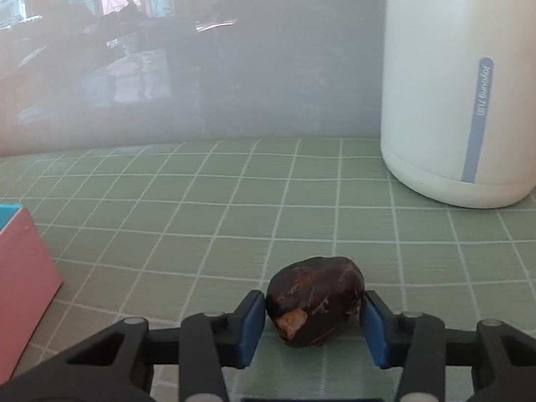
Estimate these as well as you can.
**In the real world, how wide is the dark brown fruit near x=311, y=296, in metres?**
0.037 m

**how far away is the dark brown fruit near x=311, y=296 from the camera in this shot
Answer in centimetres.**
12.2 cm

